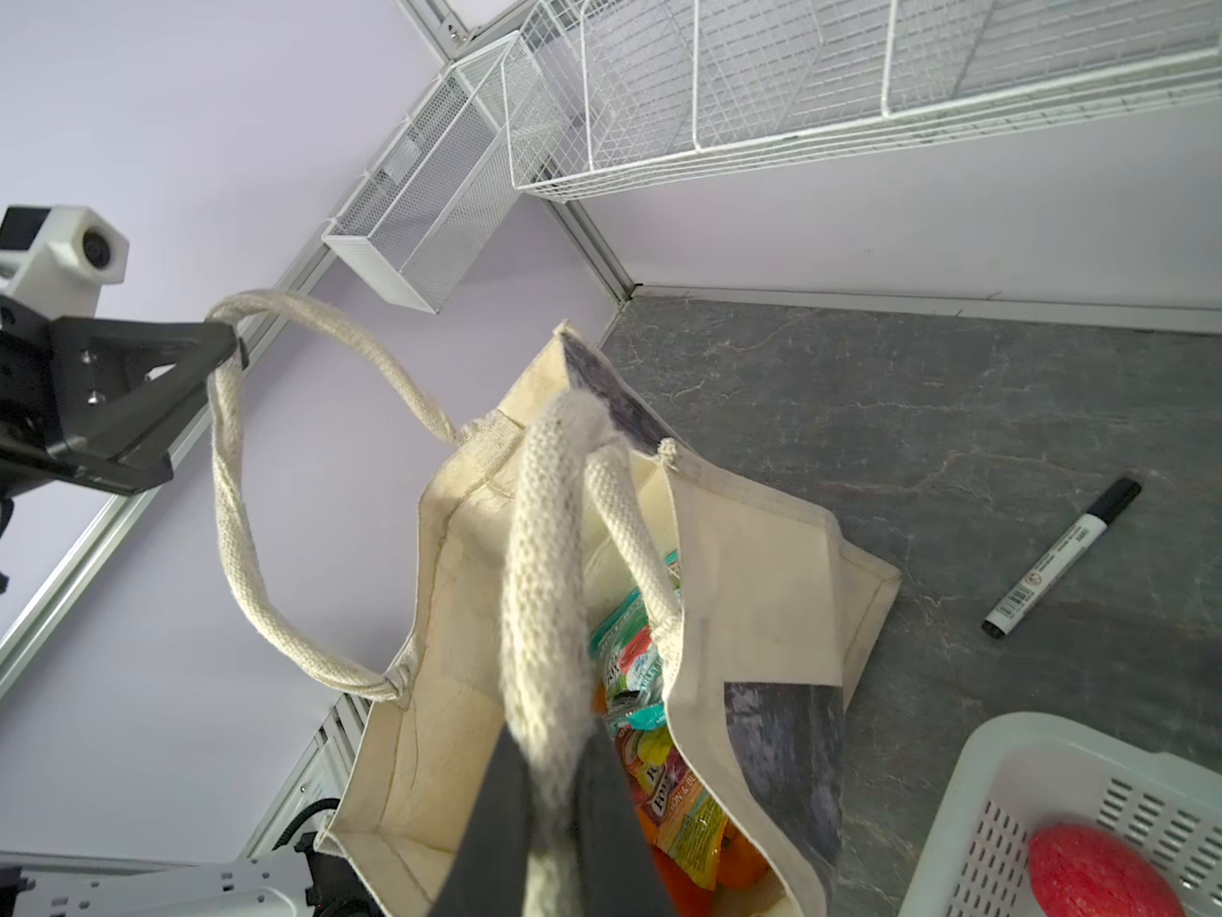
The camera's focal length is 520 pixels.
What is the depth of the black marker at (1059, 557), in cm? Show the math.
Real size ≈ 13.9 cm
Edge pixels: (988, 633), (1132, 480)
Apparent size = √((1132 − 988)² + (633 − 480)²) = 210 px
Distance = focal length × real size ÷ apparent size = 520 × 13.9 ÷ 210 = 34.4 cm
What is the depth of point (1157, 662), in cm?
31.9
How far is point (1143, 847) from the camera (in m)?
0.270
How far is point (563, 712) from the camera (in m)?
0.080
